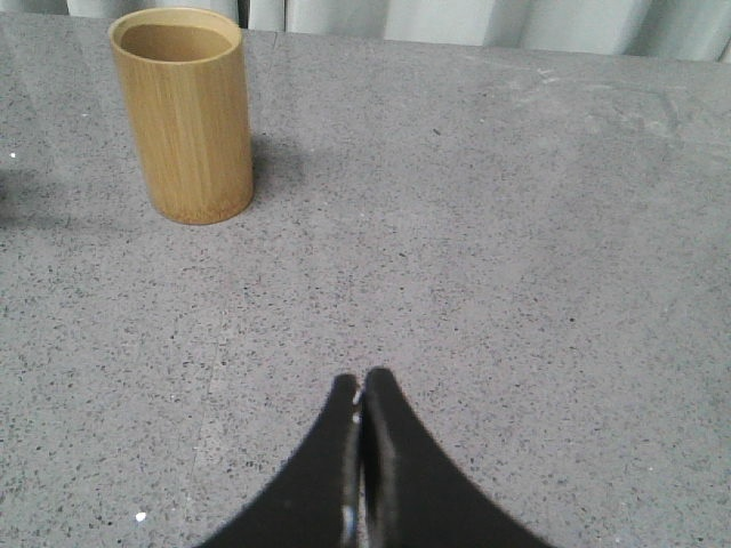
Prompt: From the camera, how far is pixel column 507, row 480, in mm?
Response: Roughly 305 mm from the viewpoint.

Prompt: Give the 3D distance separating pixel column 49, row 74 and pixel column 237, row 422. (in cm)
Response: Somewhere around 43 cm.

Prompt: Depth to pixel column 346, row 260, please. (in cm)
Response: About 41 cm from the camera.

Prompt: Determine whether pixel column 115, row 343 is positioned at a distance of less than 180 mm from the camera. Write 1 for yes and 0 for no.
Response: 0

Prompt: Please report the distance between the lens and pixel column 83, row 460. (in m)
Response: It's 0.29 m away.

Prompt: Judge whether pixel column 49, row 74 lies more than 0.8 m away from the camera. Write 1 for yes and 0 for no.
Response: 0

